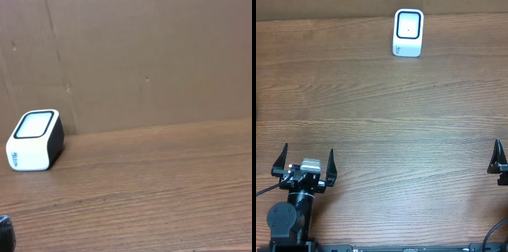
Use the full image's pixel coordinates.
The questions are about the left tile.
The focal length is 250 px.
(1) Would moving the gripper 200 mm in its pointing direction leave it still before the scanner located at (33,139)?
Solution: yes
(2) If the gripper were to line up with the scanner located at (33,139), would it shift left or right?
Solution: Left, that's it.
